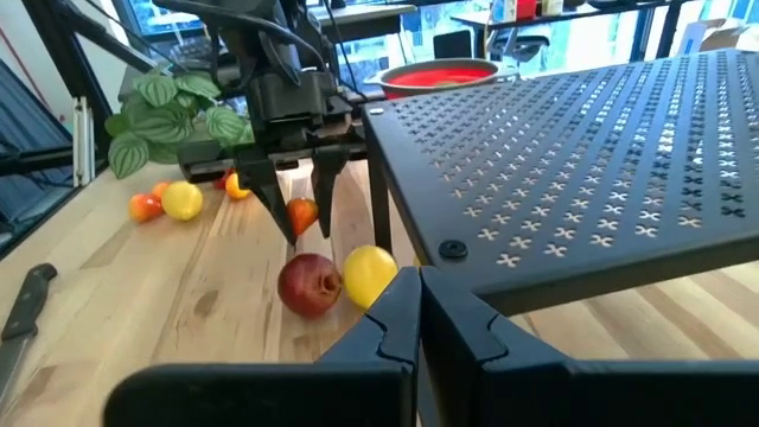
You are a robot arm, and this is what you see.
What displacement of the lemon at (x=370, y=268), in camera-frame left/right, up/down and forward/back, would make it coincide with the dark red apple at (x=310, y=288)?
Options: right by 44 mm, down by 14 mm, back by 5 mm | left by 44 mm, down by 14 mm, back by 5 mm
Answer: left by 44 mm, down by 14 mm, back by 5 mm
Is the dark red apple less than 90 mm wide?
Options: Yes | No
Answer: Yes
